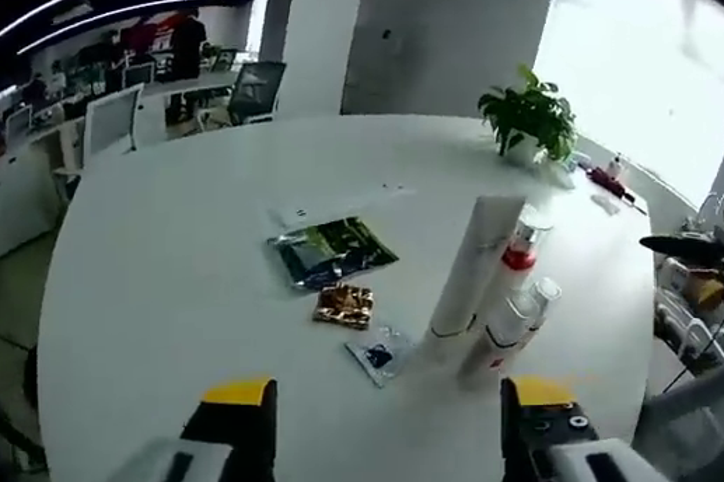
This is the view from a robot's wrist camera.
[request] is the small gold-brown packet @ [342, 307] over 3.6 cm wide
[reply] yes
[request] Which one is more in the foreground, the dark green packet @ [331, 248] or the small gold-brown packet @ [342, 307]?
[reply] small gold-brown packet
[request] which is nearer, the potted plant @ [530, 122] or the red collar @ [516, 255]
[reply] red collar
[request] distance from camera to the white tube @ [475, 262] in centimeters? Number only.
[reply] 23.2
